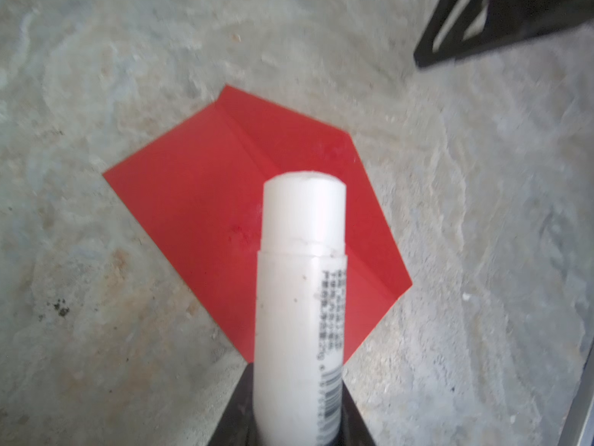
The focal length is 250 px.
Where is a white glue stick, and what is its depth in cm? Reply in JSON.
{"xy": [302, 259], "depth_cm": 6.3}
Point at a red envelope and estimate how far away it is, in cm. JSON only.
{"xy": [188, 184], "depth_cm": 20.5}
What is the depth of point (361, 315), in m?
0.193
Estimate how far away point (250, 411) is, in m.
0.071
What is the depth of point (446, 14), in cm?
17.4
